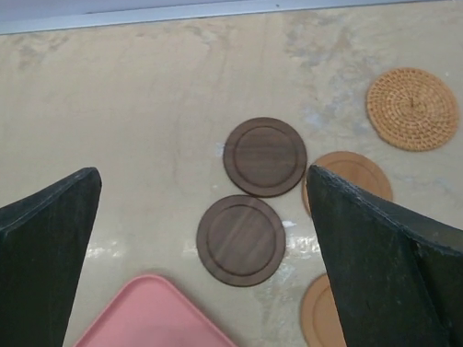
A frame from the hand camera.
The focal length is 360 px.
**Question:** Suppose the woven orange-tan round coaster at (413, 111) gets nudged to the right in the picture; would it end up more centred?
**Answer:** No

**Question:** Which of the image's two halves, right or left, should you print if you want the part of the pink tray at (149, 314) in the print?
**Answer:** Left

